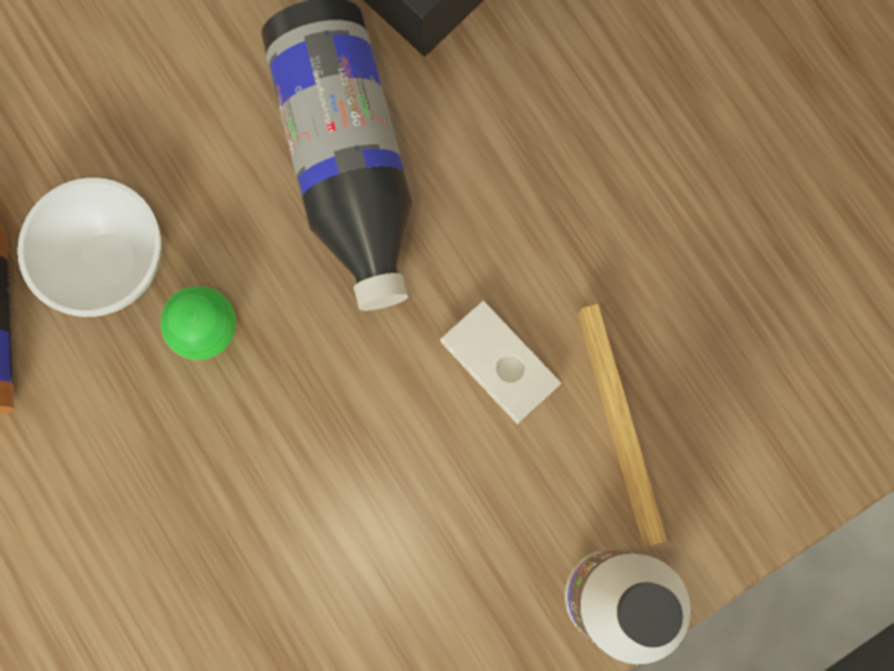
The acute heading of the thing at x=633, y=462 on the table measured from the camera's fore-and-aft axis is 14 deg.
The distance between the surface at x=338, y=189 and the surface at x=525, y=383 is 161 millimetres.
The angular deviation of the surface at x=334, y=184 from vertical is 71 deg.
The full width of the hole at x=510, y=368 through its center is 18 millimetres.
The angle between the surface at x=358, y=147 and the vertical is 74 deg.
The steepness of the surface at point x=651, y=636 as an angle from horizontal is 0 deg.
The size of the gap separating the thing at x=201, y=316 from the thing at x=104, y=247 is 15 millimetres.
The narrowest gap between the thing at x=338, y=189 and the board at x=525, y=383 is 33 millimetres.
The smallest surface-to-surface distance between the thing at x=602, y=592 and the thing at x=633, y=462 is 9 millimetres.
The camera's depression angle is 80 deg.
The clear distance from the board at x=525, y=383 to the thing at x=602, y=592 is 89 millimetres.
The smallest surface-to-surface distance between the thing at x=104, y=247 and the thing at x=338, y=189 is 88 millimetres.
